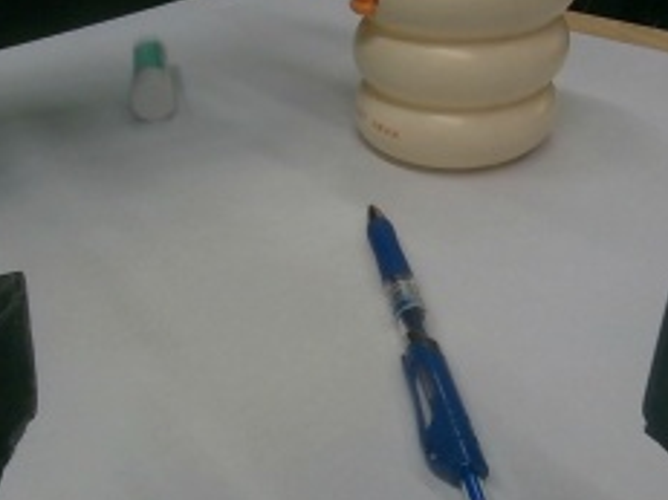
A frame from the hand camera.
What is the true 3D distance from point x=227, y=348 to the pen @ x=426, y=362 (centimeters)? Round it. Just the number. 7
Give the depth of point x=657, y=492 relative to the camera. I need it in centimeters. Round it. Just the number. 18
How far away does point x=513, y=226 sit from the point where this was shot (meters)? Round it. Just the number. 0.28
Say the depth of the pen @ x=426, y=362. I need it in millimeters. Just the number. 208
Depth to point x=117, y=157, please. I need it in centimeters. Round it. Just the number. 35
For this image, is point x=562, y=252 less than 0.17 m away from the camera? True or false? False.
